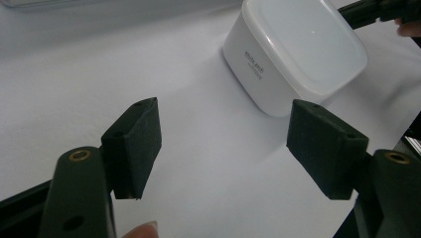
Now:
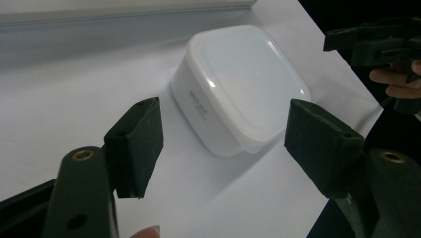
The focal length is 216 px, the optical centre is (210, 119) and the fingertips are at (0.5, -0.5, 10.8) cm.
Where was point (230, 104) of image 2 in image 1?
[290, 60]
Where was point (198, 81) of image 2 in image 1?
[257, 40]
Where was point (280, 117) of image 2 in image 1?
[339, 72]
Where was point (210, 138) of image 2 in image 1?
[265, 98]
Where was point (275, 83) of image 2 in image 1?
[331, 40]
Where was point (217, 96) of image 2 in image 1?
[277, 53]
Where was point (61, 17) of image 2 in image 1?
out of view
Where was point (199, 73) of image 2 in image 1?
[258, 32]
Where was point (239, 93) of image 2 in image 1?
[298, 50]
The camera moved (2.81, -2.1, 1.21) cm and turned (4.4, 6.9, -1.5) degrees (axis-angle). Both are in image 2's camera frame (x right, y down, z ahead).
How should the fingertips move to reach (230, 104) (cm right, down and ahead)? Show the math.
Same point in image 1: (290, 60)
Lens distortion: small
With the camera's turn undone = (290, 60) rotated by (-4.4, -6.9, 1.5) degrees = (262, 81)
Parallax in x = 262 - 230 = 32 px
Pixels from centre = 262 - 210 = 52 px
Depth = (focal length × move right - pixels from centre × move ahead) / parallax = (216 × 2.81 - 52 × 1.21) / 32 = (606.96 - 62.92) / 32 = 544.04 / 32 = 17.0 cm
Right of the camera = (x - centre x) × depth / focal length = (230 - 210) × 17.0 / 216 = 1.6 cm
Down from the camera = (y - centre y) × depth / focal length = (104 - 119) × 17.0 / 216 = -1.2 cm
From the fingertips = (right, down, depth) - fingertips = (1.6, -1.2, 17.0) - (0.5, -0.5, 10.8) = (1.1, -0.7, 6.2) cm
Would the fingertips close on that exact spot? no
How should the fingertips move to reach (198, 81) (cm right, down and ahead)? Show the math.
Same point in image 1: (257, 40)
Lens distortion: small
With the camera's turn undone = (257, 40) rotated by (-4.4, -6.9, 1.5) degrees = (231, 60)
Parallax in x = 231 - 198 = 33 px
Pixels from centre = 231 - 210 = 21 px
Depth = (focal length × move right - pixels from centre × move ahead) / parallax = (216 × 2.81 - 21 × 1.21) / 33 = (606.96 - 25.41) / 33 = 581.55 / 33 = 17.6 cm
Right of the camera = (x - centre x) × depth / focal length = (198 - 210) × 17.6 / 216 = -1.0 cm
Down from the camera = (y - centre y) × depth / focal length = (81 - 119) × 17.6 / 216 = -3.1 cm
From the fingertips = (right, down, depth) - fingertips = (-1.0, -3.1, 17.6) - (0.5, -0.5, 10.8) = (-1.5, -2.6, 6.8) cm
Would the fingertips close on that exact spot? no
